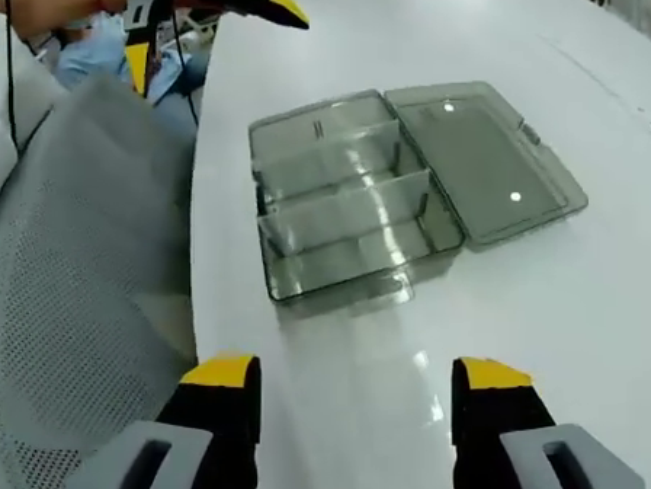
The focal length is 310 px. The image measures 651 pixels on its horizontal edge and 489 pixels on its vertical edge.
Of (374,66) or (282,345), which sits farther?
(374,66)

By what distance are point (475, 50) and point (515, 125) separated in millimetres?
206

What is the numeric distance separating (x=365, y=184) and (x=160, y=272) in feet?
0.633

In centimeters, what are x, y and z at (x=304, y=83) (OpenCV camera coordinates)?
(-2.9, -19.4, 33.8)

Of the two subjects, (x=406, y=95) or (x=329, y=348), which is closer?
(x=329, y=348)

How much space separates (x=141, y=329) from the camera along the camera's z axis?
0.199 metres

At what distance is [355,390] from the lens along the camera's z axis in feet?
0.567

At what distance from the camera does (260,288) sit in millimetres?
218

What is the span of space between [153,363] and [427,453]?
19.3 cm

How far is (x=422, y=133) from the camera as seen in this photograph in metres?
0.227

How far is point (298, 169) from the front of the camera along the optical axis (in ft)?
0.742

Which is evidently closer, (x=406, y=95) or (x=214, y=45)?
(x=406, y=95)

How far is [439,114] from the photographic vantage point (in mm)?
236

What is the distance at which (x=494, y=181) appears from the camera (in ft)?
0.655

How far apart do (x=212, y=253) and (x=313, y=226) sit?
3.71 inches

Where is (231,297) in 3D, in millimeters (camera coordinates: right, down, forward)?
(-70, 39, 218)

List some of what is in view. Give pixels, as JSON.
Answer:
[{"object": "mesh chair", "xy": [66, 304]}]

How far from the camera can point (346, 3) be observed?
1.577 feet
